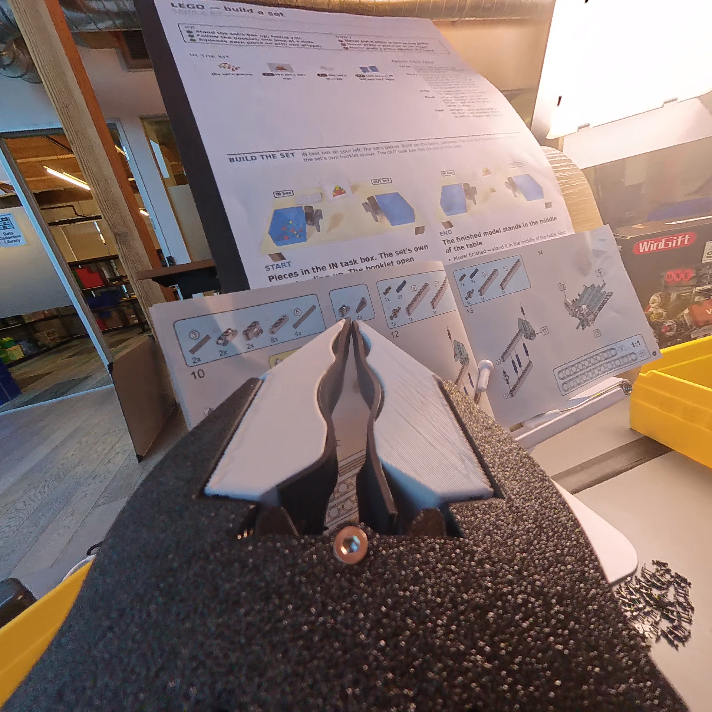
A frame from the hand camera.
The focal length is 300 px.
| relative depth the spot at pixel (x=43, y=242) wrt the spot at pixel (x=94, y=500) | 1.20 metres |
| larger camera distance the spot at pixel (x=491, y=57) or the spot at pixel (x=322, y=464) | the spot at pixel (x=491, y=57) |
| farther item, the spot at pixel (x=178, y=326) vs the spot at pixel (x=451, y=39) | the spot at pixel (x=451, y=39) |
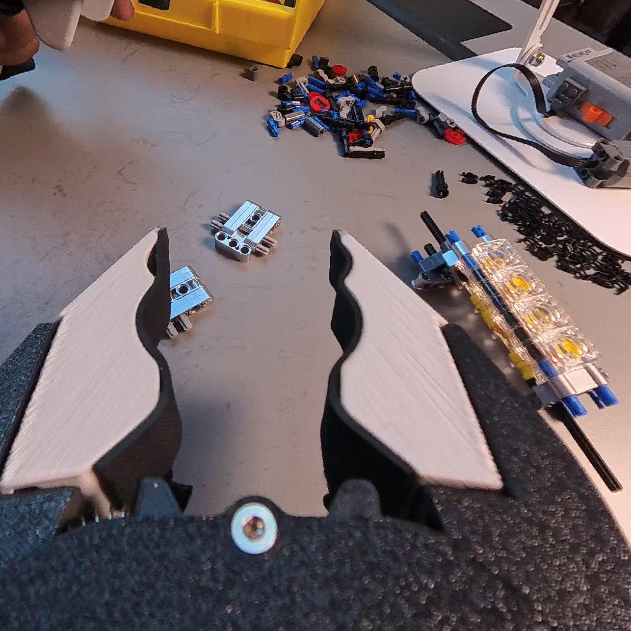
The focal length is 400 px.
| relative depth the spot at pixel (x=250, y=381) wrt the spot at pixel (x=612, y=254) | -0.09 metres |
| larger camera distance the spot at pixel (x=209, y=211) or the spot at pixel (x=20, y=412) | the spot at pixel (x=209, y=211) |
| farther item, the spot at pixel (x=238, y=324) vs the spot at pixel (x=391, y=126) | the spot at pixel (x=391, y=126) |
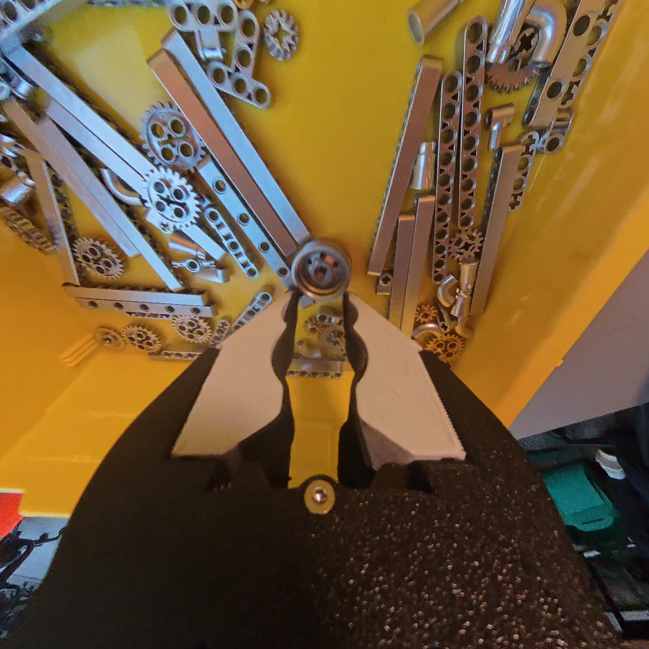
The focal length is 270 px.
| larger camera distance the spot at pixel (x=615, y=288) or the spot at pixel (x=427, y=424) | the spot at pixel (x=615, y=288) |
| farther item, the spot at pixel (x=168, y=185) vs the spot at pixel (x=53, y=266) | the spot at pixel (x=53, y=266) |
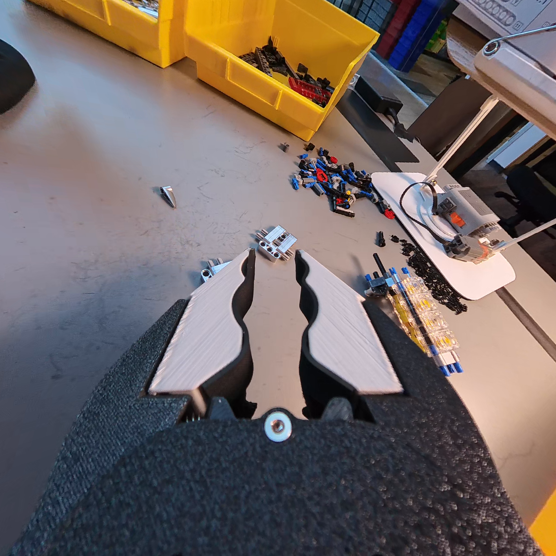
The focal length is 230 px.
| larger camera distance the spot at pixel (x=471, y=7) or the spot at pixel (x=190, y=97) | the spot at pixel (x=190, y=97) |
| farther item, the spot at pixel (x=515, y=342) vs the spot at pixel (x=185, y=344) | the spot at pixel (x=515, y=342) |
